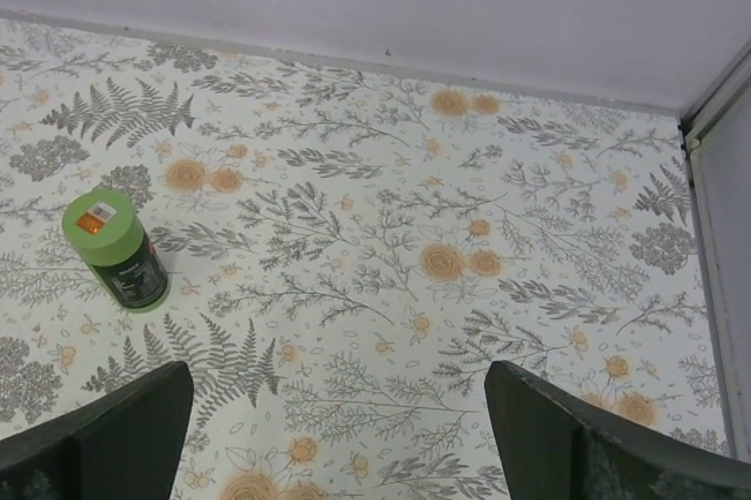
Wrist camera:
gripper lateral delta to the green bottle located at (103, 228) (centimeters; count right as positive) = -16.2
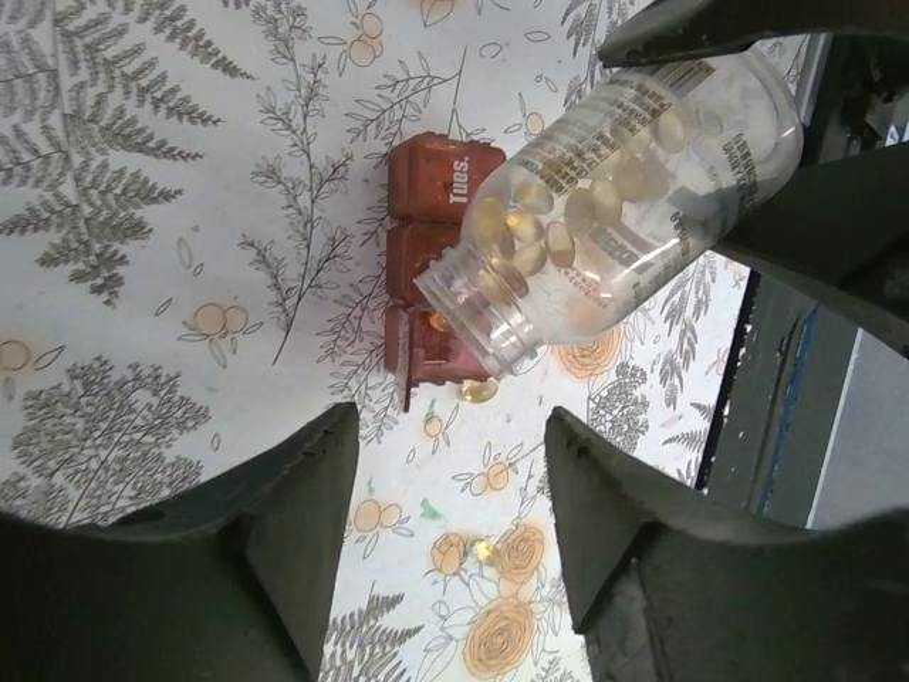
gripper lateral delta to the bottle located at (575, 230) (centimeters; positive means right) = 2.8
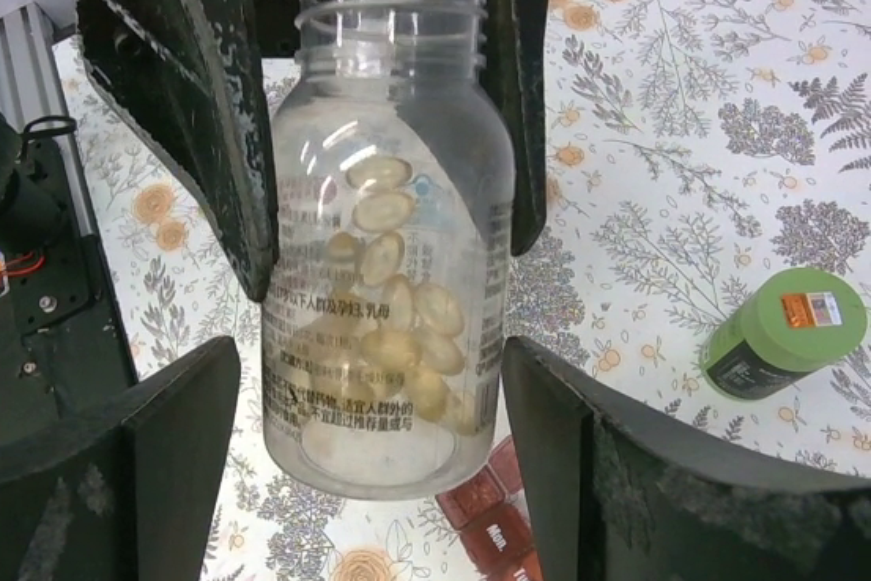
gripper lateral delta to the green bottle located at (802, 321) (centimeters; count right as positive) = 21.8
